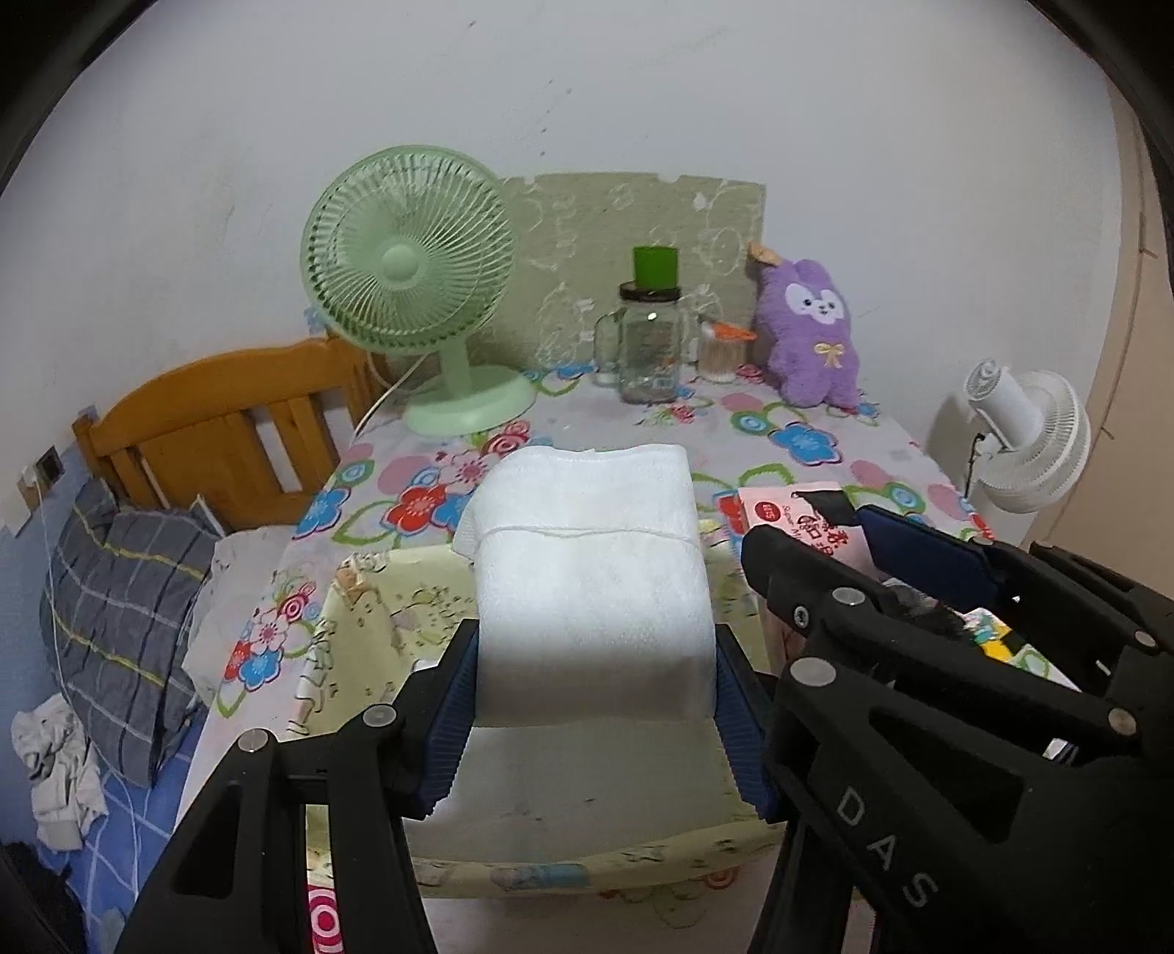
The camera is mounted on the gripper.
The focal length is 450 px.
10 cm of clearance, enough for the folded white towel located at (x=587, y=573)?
Yes
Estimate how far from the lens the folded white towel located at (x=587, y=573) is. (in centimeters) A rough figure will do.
11 cm
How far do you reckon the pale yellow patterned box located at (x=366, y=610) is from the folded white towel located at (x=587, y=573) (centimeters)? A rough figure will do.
15 cm
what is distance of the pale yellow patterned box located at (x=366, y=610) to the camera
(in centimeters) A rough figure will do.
21 cm
